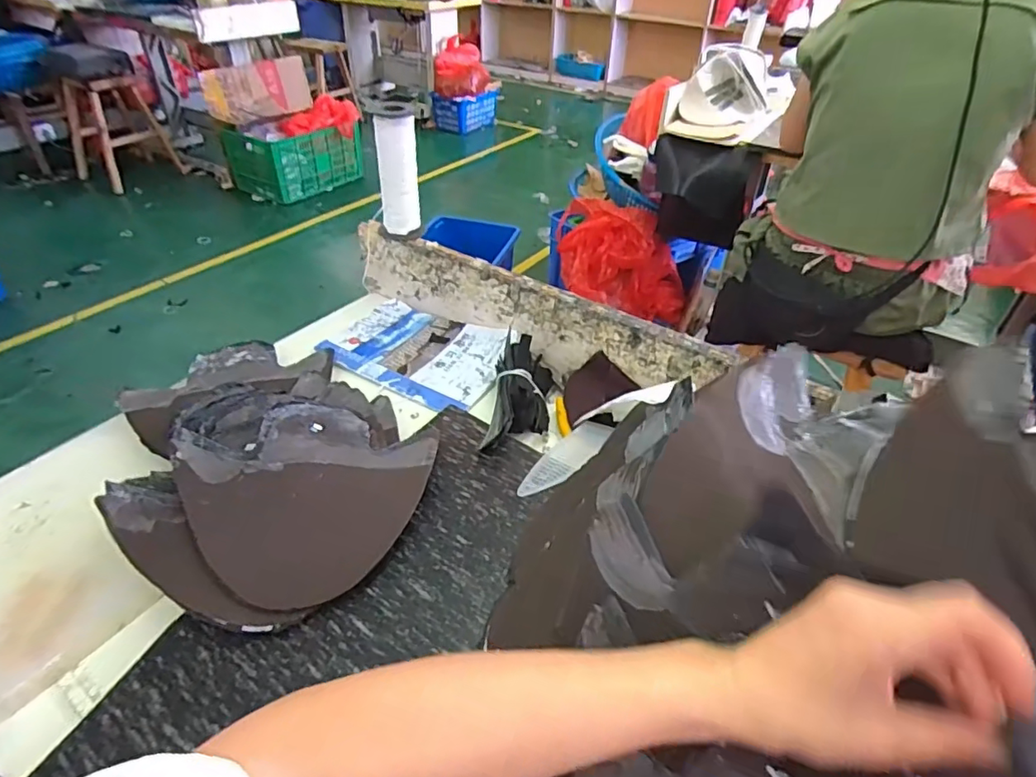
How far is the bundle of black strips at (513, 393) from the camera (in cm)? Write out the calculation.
Edges: (508, 331), (484, 453)
True size: about 12.5 cm
Size in the image = sqrt((508 - 484)^2 + (453 - 331)^2) = 124 px
Focal length: about 560 px
Distance from the camera = focal length * true size / size in the image = 560 * 12.5 / 124 = 56.5 cm
